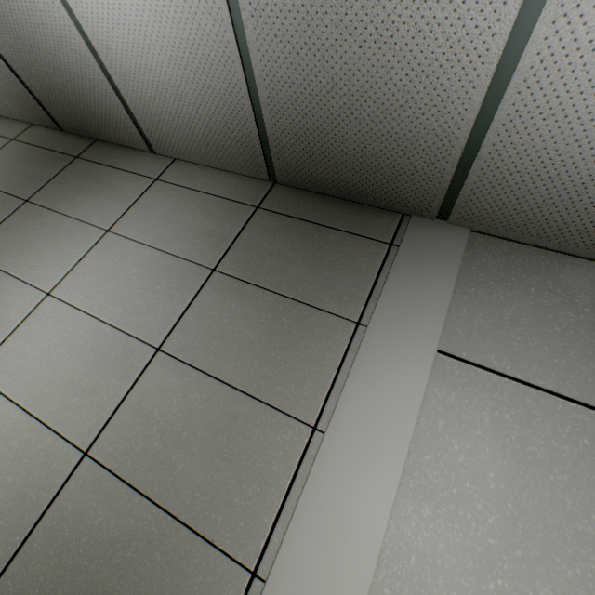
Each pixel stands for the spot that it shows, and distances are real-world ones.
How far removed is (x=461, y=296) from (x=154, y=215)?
71.0 inches

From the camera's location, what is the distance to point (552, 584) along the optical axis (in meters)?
0.89

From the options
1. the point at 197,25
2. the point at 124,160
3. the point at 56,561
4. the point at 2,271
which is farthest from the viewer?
the point at 124,160

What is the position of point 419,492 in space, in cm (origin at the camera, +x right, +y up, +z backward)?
(43, -68, -104)

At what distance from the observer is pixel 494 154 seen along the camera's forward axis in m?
1.18

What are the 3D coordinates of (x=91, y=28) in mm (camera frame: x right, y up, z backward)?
(-1046, 1367, -1511)

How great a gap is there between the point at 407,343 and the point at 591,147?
927 millimetres

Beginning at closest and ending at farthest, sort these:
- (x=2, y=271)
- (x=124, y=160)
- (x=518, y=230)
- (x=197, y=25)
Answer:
(x=197, y=25)
(x=518, y=230)
(x=2, y=271)
(x=124, y=160)

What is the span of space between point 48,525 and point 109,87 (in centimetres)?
225

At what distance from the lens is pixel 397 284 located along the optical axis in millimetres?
1409

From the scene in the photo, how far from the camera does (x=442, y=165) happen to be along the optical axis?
1.30 m

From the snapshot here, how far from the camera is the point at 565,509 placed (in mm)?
970

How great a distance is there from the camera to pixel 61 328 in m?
1.54

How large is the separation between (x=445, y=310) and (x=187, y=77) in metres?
1.70

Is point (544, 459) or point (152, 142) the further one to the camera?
point (152, 142)

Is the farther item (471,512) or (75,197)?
(75,197)

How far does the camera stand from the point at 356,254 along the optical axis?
5.08 ft

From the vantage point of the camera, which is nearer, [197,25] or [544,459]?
[544,459]

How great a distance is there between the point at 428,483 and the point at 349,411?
352mm

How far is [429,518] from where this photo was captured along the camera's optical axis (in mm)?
1000

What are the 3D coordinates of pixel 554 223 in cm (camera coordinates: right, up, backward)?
(112, 32, -130)

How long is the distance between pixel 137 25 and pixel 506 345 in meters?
2.19

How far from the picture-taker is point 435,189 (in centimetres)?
141
